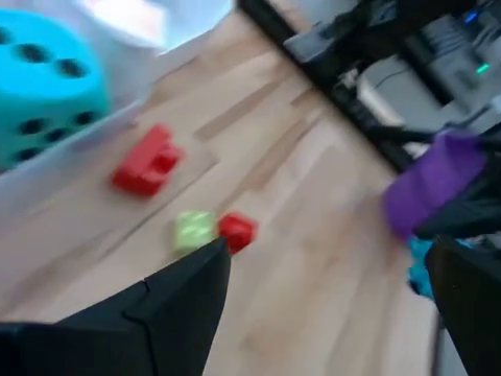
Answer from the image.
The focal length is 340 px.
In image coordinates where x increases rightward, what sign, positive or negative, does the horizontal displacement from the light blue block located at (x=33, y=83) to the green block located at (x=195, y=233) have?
positive
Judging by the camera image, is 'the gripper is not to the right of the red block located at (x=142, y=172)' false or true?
false
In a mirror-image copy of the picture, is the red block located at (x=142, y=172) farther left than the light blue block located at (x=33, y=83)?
yes
